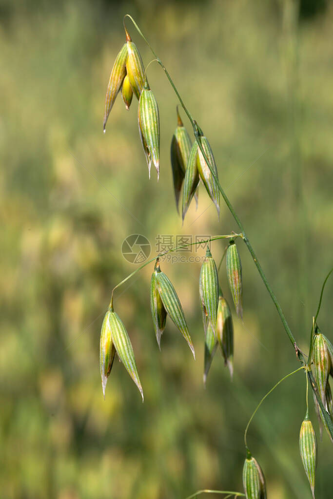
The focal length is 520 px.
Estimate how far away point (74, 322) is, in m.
0.229
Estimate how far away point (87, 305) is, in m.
0.230
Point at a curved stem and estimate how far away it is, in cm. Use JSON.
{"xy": [221, 191], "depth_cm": 11.6}
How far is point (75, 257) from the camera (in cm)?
22.7
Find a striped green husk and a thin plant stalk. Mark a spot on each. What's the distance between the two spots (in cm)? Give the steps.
Striped green husk: pixel (179, 157), depth: about 15.3 cm
Thin plant stalk: pixel (166, 253), depth: about 11.4 cm
Difference across the image: about 2.8 cm
Depth difference = 15.3 - 11.4 = 3.9 cm
Total distance = sqrt(difference across the image^2 + depth difference^2) = sqrt(2.8^2 + 3.9^2) = 4.8 cm
